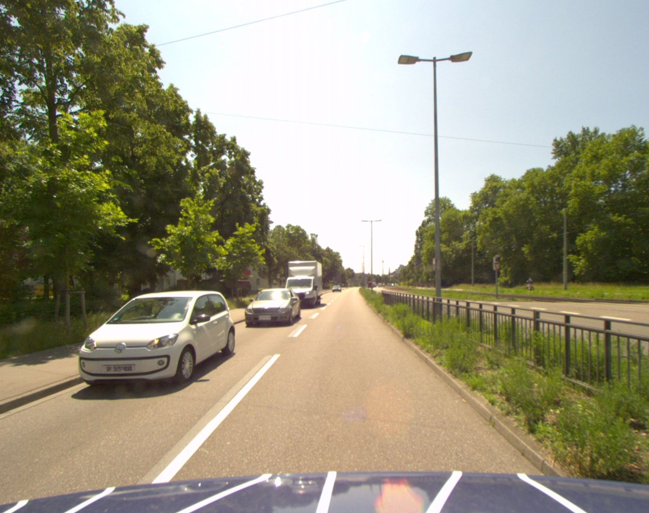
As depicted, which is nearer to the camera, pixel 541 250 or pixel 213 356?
pixel 213 356

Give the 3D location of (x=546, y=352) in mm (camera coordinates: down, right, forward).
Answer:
(1388, 3194, 5149)

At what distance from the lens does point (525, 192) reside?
6121 centimetres

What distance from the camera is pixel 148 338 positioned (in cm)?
582

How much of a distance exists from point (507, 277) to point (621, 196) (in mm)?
23393

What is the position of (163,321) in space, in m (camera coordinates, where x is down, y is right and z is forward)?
(1.34, -3.28, 7.54)

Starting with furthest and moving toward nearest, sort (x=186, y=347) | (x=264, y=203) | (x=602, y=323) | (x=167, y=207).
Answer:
(x=264, y=203), (x=167, y=207), (x=602, y=323), (x=186, y=347)

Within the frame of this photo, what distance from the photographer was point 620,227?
164 ft

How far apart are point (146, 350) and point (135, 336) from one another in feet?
2.11

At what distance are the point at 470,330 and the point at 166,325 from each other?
717cm

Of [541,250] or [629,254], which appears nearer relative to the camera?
[629,254]

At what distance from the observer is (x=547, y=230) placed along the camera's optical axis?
5794cm

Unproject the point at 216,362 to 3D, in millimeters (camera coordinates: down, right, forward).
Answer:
(2379, -2412, 8133)

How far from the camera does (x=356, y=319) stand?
53.5 ft

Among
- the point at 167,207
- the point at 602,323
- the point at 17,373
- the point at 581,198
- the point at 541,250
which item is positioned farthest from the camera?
the point at 541,250

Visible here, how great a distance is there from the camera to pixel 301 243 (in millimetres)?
71152

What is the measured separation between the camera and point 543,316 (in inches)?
656

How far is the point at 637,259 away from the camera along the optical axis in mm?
49305

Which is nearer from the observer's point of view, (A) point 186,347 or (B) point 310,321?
(A) point 186,347

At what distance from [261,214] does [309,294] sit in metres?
17.5

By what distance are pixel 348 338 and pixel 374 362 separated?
136 inches

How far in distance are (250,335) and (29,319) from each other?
8316mm

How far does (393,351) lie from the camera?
340 inches
